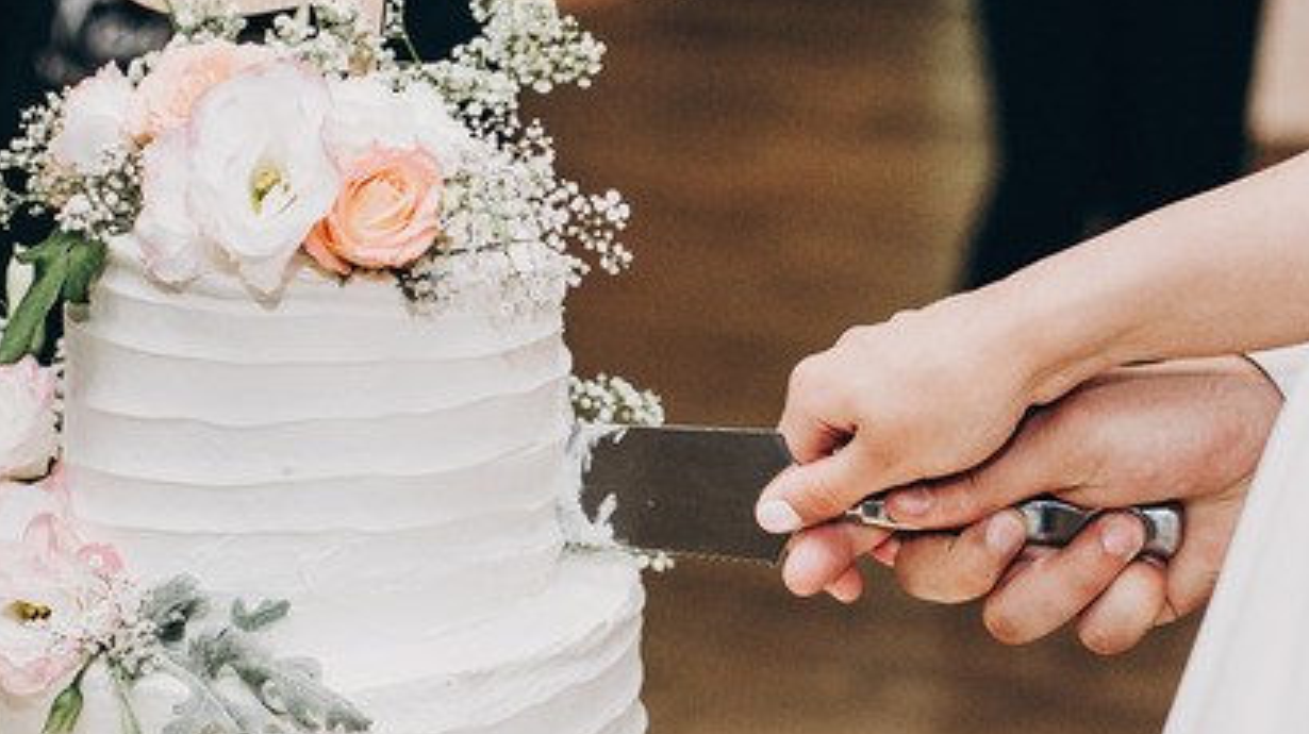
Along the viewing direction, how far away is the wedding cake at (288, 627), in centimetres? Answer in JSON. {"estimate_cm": 108}
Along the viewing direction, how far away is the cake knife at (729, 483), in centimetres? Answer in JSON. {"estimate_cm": 116}
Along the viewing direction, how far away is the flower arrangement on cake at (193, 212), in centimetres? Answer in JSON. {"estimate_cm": 104}
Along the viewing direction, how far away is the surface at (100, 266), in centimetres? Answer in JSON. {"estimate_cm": 107}
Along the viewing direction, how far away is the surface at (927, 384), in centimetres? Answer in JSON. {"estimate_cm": 111}
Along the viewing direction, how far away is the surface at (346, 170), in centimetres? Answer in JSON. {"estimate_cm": 106}
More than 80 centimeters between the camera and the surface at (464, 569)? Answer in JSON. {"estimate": true}
